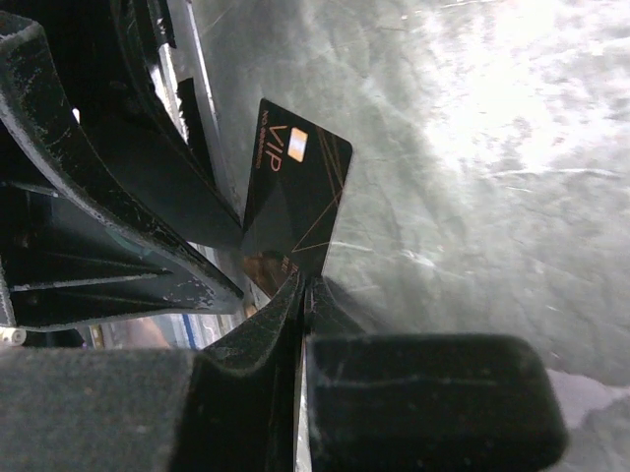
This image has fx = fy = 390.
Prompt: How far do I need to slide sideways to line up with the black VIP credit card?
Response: 5 mm left.

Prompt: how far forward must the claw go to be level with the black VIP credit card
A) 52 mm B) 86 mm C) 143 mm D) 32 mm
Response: D

